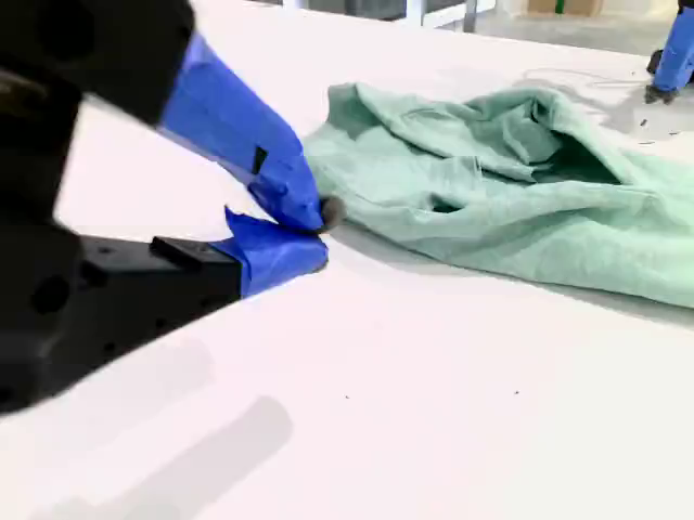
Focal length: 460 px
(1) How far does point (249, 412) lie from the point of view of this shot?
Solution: 14.5 cm.
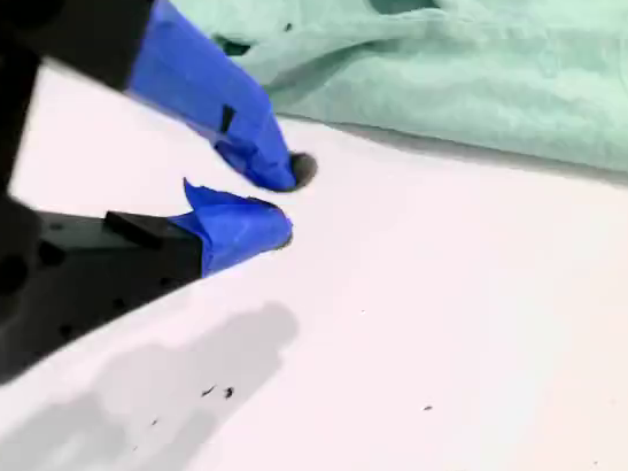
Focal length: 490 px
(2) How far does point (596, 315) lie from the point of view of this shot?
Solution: 17.6 cm.
